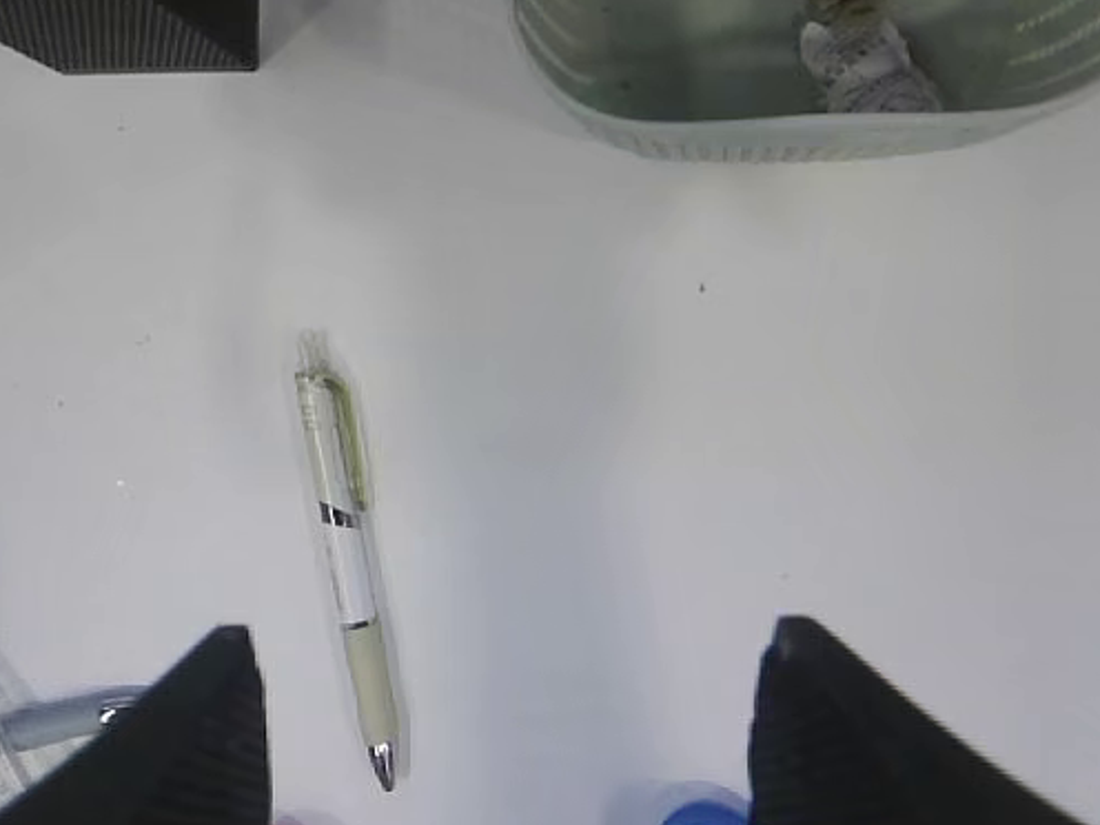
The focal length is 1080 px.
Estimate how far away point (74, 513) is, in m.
0.377
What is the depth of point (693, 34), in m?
0.338
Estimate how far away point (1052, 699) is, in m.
0.324
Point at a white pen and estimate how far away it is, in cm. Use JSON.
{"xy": [327, 411], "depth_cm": 35.3}
